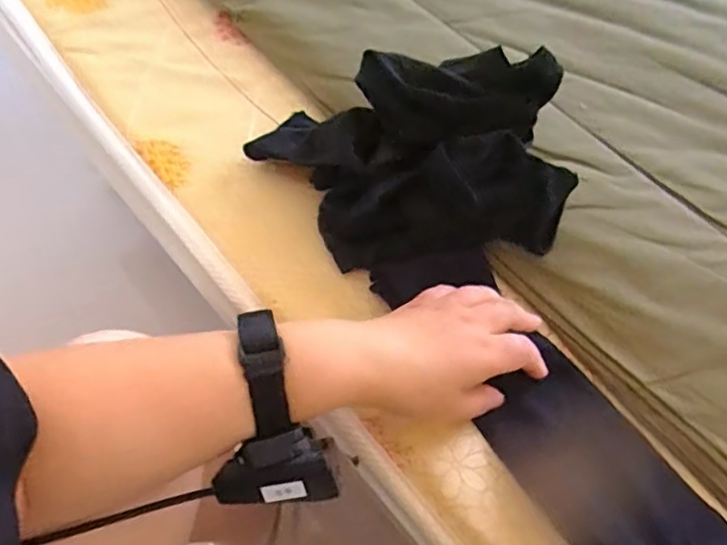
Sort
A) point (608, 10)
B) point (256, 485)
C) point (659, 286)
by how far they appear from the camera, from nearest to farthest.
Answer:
point (256, 485) → point (659, 286) → point (608, 10)

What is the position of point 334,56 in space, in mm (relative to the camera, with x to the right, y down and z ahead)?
(-28, -207, 589)

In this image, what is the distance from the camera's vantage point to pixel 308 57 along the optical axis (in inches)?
23.51

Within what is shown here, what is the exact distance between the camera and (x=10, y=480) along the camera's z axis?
0.951 feet

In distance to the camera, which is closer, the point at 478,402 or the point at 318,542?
the point at 478,402

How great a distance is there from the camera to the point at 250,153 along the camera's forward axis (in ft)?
1.747

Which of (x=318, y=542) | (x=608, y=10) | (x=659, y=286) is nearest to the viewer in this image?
(x=659, y=286)

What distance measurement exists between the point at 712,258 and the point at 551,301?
0.132 metres

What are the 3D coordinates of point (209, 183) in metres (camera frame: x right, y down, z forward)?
(-0.134, -0.078, 0.536)

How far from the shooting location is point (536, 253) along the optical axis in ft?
1.562

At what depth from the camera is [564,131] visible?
539mm

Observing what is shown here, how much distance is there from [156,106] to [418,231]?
0.976 feet

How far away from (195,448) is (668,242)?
0.383 metres

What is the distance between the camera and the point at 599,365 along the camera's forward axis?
458mm

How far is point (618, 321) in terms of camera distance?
0.462m

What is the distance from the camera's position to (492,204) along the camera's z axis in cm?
47.0

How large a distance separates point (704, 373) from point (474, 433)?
0.566ft

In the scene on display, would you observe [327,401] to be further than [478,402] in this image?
No

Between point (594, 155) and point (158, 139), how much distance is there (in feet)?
1.277

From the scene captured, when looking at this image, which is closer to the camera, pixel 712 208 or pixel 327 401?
pixel 327 401

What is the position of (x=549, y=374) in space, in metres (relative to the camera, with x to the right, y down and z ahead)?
(0.136, 0.075, 0.448)

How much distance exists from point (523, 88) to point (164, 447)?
0.366 m

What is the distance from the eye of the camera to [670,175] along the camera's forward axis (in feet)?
1.735
